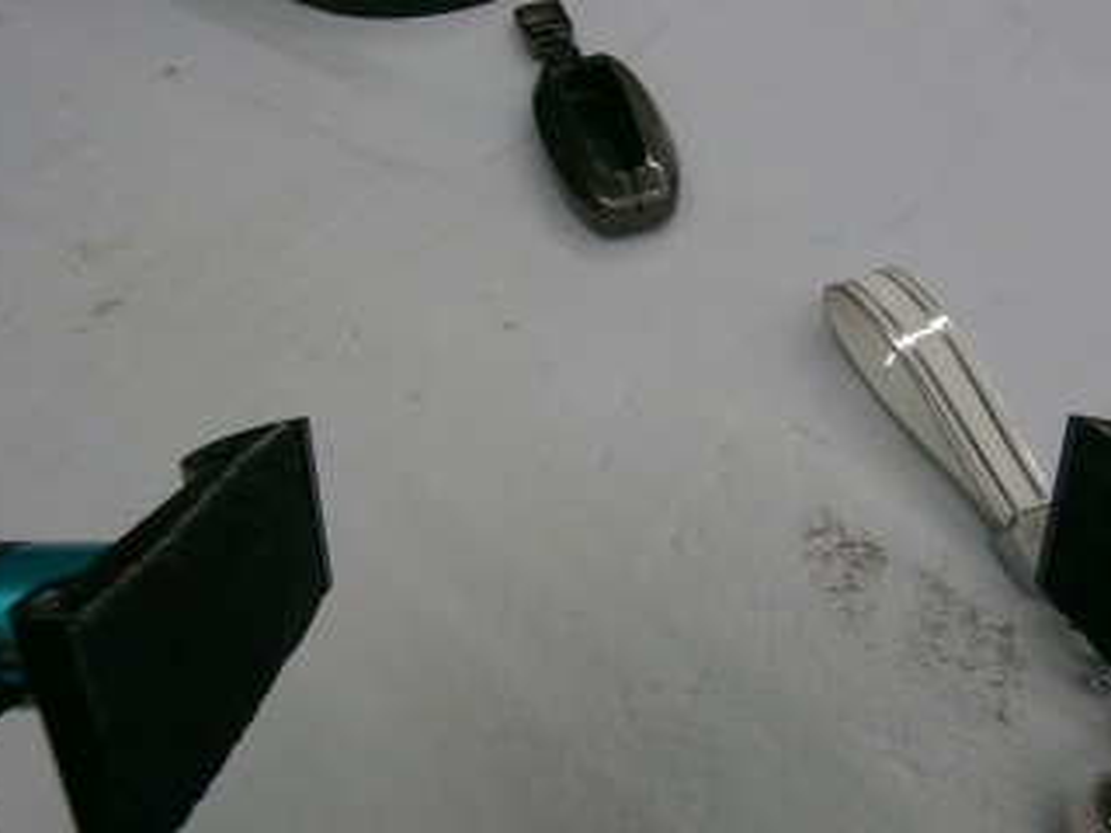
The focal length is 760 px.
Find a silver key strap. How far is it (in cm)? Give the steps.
Pixel: (935, 383)
Edge pixels: (920, 445), (995, 389)
Apparent size = √((995 − 920)² + (445 − 389)²) = 94 px
True size ≈ 2.1 cm
Depth = focal length × true size ÷ apparent size = 760 × 2.1 ÷ 94 = 17.0 cm
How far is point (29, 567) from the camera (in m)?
0.07
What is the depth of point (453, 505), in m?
0.18
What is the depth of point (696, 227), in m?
0.23
